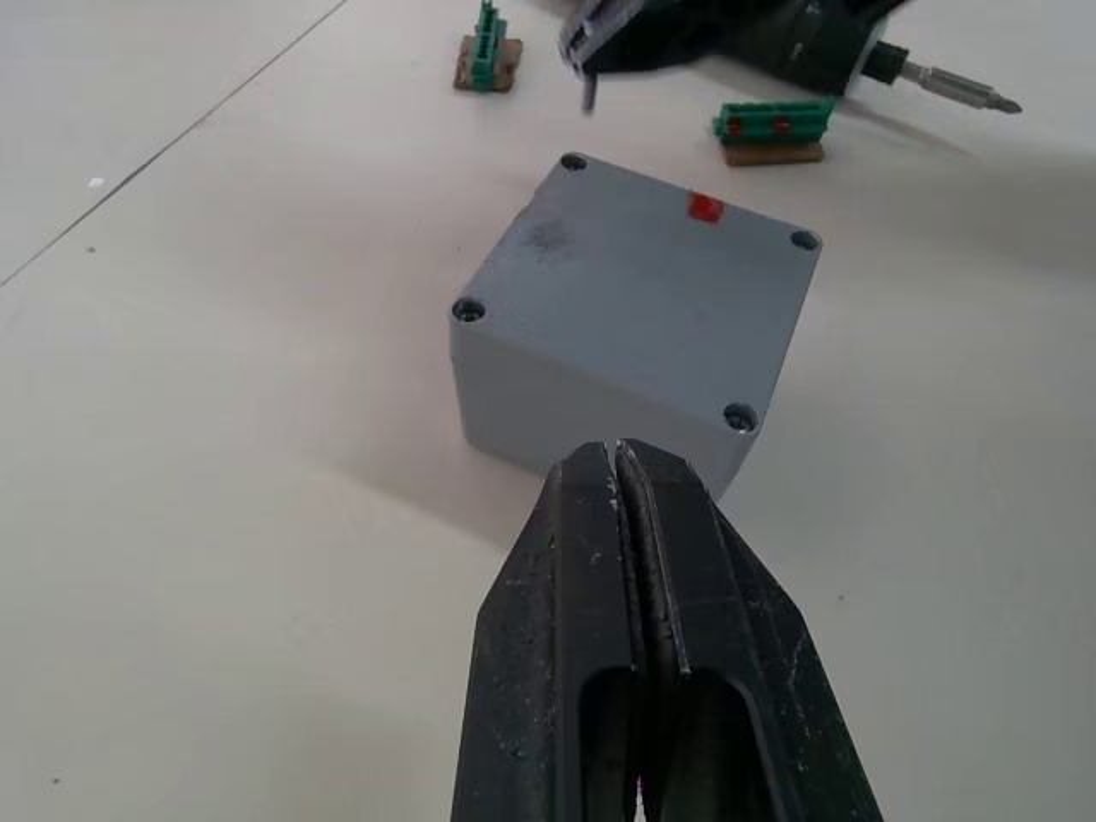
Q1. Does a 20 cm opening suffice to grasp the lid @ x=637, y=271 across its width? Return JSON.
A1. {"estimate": true}

